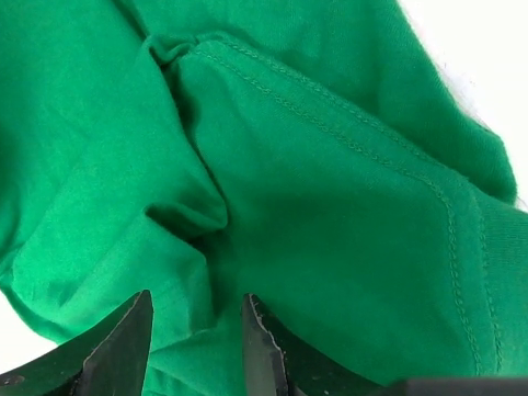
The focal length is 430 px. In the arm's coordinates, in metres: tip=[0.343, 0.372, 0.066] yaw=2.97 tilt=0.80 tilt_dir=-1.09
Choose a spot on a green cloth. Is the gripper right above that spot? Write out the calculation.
Green cloth: pixel (199, 144)
Spot straight below the gripper: (208, 295)
Offset right in the image ≈ -0.007 m
Offset up in the image ≈ 0.053 m
Image right, in the arm's axes = (cos(yaw), sin(yaw)) = (cos(2.97), sin(2.97)) = (-0.985, 0.171)
Image up, in the arm's axes = (-sin(yaw), cos(yaw)) = (-0.171, -0.985)
Move = offset right × image right + offset up × image up = -0.007 × (-0.985, 0.171) + 0.053 × (-0.171, -0.985) = (-0.002, -0.053) m
Goal = tip + move = (0.343, 0.372) + (-0.002, -0.053) = (0.341, 0.319) m
Distance to move = √((-0.002)² + (-0.053)²) = 0.053 m
Lined up (within 0.02 m)? 0.053 ≥ 0.02, so no
